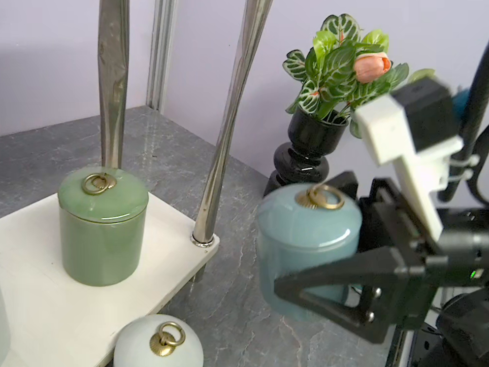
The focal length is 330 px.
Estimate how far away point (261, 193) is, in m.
0.673
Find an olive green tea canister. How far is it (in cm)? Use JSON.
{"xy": [102, 196], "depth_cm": 29.6}
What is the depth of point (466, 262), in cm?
20.5
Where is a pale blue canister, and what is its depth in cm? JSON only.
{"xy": [309, 218], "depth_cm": 21.5}
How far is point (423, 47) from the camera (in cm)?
54.3
